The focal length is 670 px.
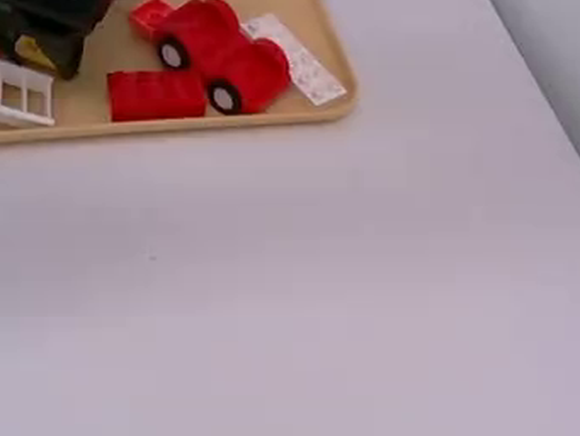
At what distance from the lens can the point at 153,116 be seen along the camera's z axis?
1.492 feet

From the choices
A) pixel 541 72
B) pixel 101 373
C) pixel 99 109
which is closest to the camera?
pixel 101 373

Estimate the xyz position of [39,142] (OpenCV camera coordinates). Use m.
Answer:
(-0.165, -0.049, 0.437)

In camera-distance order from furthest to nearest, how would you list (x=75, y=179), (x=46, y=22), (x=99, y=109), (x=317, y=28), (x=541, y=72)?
(x=541, y=72) > (x=317, y=28) > (x=99, y=109) > (x=75, y=179) > (x=46, y=22)

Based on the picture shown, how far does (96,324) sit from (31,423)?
6.5 cm

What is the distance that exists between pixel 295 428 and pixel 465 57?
1.212 feet

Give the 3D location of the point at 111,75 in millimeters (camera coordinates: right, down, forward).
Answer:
(-121, -95, 454)

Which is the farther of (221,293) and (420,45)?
(420,45)

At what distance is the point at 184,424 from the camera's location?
0.350 meters

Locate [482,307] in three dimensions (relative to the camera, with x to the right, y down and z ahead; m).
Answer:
(0.126, 0.059, 0.439)

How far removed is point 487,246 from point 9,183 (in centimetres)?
32.1

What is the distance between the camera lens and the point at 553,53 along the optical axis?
60.6 cm

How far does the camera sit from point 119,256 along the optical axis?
1.318 ft

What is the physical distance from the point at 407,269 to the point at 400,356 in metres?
0.064

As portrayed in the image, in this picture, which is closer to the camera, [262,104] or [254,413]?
[254,413]

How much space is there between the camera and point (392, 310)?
16.61 inches

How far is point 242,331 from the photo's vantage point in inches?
15.37

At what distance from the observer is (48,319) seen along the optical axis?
368mm

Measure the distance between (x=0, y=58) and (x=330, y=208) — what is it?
0.237 meters

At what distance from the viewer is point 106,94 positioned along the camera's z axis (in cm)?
47.0

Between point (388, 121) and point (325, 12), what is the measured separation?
0.367 feet

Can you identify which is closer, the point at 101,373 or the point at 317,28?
the point at 101,373

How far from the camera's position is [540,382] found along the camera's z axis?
415mm
